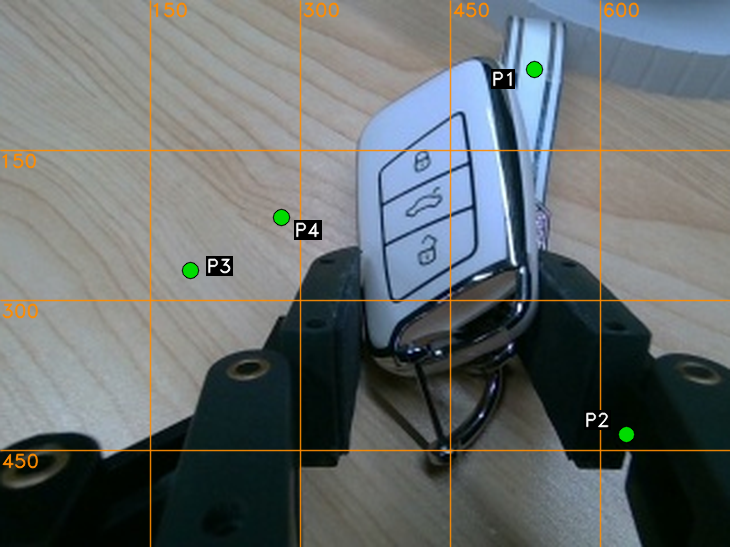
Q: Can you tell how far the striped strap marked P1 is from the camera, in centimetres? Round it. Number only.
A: 12
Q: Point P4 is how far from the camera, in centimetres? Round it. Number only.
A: 13
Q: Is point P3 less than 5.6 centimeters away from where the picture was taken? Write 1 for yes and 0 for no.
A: 0
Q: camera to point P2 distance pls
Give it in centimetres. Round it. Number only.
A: 7
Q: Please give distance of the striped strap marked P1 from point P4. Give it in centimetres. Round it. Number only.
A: 8
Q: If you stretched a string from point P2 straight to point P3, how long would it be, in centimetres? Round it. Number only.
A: 10
